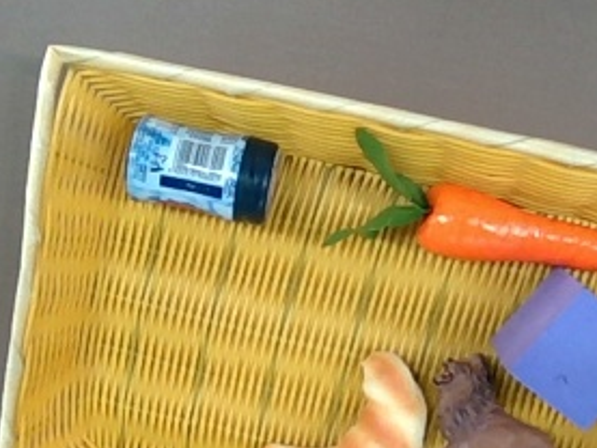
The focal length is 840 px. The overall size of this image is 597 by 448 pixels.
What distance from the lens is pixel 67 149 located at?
1.549 ft

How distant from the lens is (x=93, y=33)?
20.23 inches

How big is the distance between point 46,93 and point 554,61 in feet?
0.926

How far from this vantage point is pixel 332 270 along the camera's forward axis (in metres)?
0.512

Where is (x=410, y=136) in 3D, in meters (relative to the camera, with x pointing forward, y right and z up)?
(0.443, 0.059, 0.045)

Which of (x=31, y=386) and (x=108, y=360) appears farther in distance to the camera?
(x=108, y=360)

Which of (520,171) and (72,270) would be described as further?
(72,270)

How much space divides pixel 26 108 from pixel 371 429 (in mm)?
284

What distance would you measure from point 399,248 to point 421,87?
3.75 inches

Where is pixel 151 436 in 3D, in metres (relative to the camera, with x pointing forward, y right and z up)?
(0.540, -0.096, -0.139)

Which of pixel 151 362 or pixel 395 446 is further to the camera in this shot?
pixel 151 362

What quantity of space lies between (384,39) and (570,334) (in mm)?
199

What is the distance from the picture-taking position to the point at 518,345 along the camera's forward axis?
45.5cm

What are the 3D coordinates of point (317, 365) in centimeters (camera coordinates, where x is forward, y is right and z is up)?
(52.0, 1.2, -8.9)

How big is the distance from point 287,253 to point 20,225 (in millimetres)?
168

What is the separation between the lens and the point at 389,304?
0.511 meters

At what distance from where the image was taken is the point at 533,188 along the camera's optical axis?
0.465 metres

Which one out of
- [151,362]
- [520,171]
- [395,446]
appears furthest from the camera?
[151,362]

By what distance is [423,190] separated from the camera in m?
0.486

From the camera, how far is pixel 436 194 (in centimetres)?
46.8

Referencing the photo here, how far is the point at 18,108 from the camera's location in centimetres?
52.4

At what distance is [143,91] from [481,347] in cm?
24.9

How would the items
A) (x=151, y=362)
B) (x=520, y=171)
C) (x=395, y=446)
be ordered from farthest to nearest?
(x=151, y=362), (x=395, y=446), (x=520, y=171)
